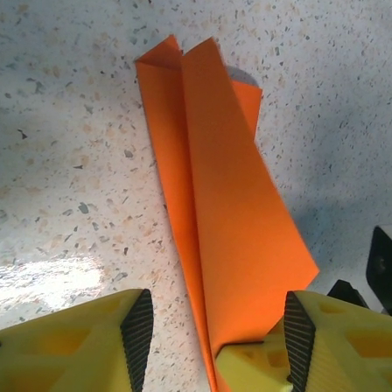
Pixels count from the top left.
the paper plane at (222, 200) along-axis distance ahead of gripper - 2.1 in.
